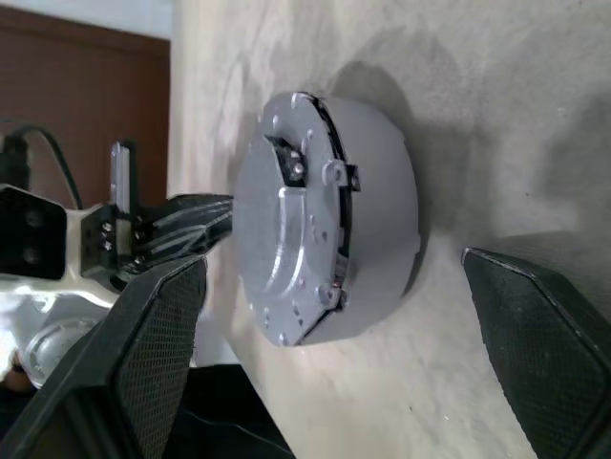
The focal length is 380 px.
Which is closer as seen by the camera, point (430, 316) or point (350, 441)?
point (430, 316)

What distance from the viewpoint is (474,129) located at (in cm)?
10.2

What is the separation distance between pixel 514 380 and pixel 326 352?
0.354 ft

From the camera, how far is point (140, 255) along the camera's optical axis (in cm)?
20.1

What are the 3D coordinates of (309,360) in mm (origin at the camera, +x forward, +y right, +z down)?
(192, 4, 67)

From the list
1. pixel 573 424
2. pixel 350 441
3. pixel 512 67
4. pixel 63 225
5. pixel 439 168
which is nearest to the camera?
pixel 573 424

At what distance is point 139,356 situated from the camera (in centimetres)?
6.2

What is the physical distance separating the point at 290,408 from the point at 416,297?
0.132 m

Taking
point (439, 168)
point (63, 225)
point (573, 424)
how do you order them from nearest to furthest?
point (573, 424)
point (439, 168)
point (63, 225)

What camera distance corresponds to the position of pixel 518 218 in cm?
9.1

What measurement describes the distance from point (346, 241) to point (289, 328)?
42 mm

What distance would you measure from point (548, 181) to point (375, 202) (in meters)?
0.041

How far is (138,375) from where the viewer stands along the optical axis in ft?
0.203

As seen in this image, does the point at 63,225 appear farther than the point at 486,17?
Yes

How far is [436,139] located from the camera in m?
0.113

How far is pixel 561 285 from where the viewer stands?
2.77 inches

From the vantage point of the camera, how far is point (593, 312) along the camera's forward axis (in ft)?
0.215

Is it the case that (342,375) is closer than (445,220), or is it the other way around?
(445,220)

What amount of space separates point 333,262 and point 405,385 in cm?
6.1

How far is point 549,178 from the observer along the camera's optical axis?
8.5 cm

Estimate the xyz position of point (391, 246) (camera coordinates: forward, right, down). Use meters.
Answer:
(0.108, 0.026, 0.005)

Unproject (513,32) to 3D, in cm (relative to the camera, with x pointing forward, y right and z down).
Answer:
(9.1, 5.2, -4.8)
